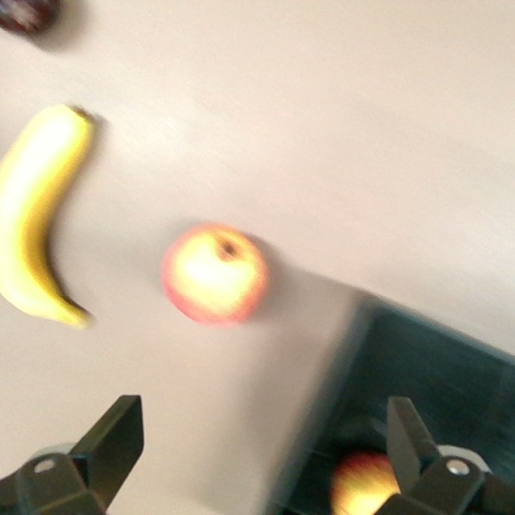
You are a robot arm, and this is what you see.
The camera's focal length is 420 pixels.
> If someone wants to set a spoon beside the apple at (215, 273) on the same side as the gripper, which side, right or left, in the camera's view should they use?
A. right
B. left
A
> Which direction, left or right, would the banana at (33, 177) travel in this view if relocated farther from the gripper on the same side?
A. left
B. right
A
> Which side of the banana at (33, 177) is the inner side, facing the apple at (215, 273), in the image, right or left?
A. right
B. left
A
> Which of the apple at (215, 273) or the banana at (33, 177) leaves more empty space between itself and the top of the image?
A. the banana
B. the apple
B
